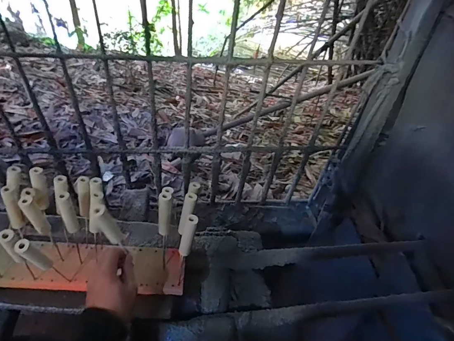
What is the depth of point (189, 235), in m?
0.478
